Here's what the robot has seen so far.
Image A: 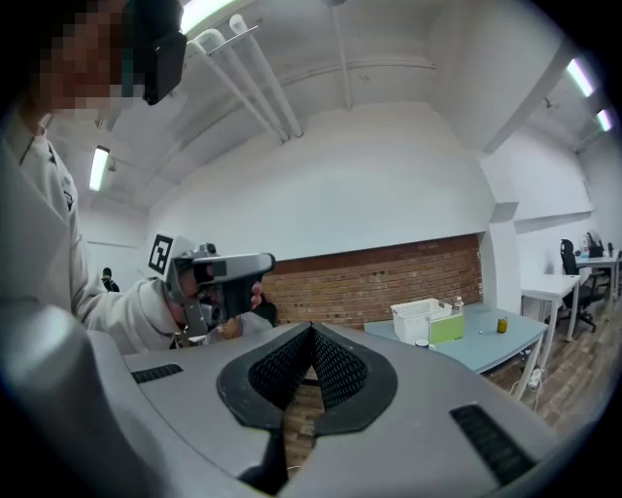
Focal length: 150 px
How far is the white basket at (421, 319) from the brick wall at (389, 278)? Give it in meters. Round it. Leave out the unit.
0.5

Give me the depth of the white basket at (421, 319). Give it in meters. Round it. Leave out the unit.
0.7

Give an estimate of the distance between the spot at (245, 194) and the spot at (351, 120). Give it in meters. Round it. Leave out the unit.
1.4

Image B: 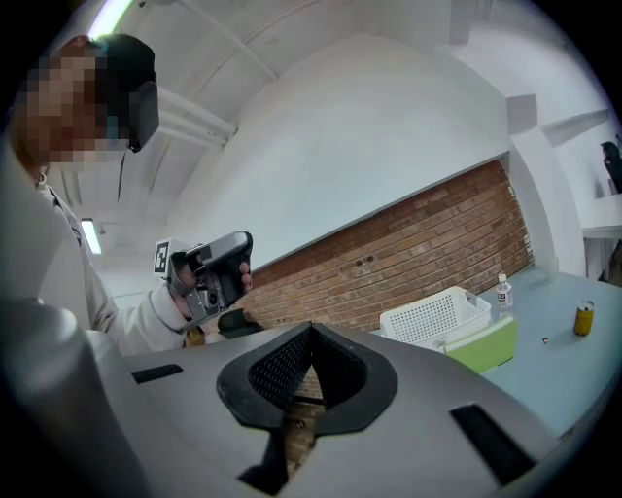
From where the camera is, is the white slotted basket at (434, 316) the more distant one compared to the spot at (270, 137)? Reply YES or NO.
NO

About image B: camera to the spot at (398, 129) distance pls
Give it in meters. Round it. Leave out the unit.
0.6

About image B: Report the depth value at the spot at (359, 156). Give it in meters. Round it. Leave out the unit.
0.7

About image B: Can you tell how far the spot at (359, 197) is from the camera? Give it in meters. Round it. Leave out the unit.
0.7

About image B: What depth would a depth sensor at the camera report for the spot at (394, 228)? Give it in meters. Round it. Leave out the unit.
0.7

